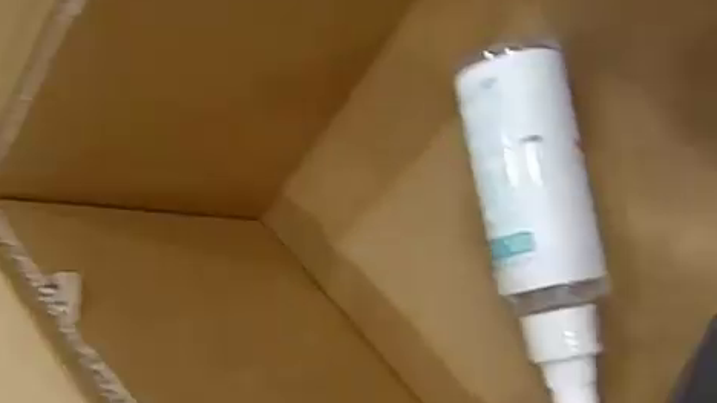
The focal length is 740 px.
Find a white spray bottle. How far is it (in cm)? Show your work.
Pixel: (536, 196)
Edge pixels: (489, 247), (597, 224)
Size in pixels = √((597 − 489)² + (247 − 224)²) = 110 px
Physical size ≈ 3.9 cm
Distance = focal length × physical size / size in pixels = 740 × 3.9 / 110 = 26.2 cm
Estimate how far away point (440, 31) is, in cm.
31.4
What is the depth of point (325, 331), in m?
0.318
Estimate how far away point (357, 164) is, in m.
0.339
